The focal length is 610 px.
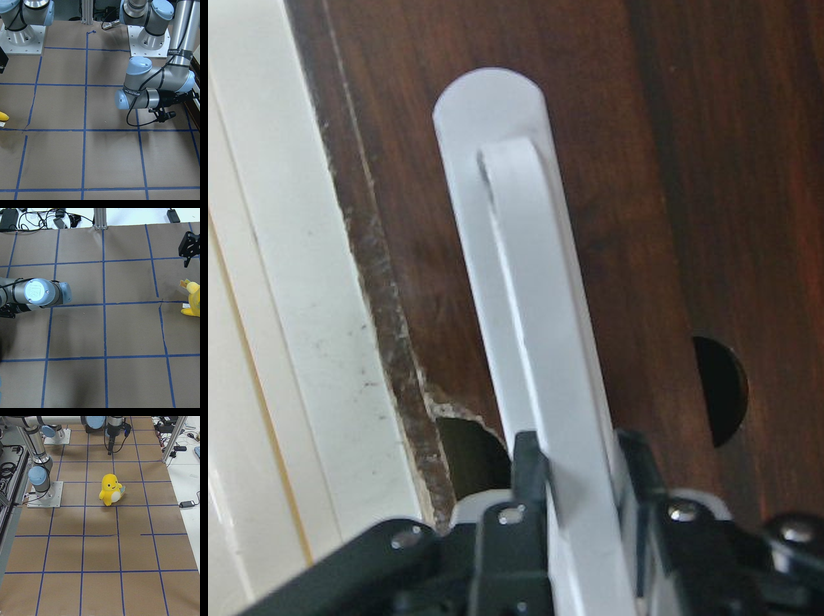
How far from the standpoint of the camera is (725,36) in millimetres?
188

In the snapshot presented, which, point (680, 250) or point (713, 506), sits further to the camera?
point (680, 250)

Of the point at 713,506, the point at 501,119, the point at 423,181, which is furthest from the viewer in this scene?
the point at 423,181

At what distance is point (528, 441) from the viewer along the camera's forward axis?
5.64 inches

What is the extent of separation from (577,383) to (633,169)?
80mm

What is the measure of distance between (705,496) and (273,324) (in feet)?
0.46

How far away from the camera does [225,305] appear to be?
7.62 inches

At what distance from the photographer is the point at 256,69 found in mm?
188

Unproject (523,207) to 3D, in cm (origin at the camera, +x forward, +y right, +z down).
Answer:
(14.4, 0.2, -2.4)

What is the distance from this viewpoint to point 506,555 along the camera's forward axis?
3.67 inches

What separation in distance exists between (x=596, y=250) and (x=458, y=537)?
103 millimetres

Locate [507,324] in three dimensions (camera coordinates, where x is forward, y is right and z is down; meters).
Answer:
(0.162, -0.002, 0.004)

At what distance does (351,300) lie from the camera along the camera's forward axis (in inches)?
7.64

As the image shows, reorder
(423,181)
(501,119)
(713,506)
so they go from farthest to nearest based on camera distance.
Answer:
(423,181) > (501,119) > (713,506)

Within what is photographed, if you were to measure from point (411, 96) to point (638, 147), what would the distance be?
71 millimetres

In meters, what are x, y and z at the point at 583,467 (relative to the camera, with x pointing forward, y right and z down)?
(0.143, 0.016, 0.038)

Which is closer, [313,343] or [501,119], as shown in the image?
[501,119]

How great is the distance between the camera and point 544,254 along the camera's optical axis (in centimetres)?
14.3

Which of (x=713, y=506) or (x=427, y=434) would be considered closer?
(x=713, y=506)

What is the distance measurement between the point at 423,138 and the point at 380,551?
0.12 m

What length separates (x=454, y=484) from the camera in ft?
0.64

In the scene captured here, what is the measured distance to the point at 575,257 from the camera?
7.10 inches

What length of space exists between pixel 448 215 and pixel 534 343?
0.201 feet
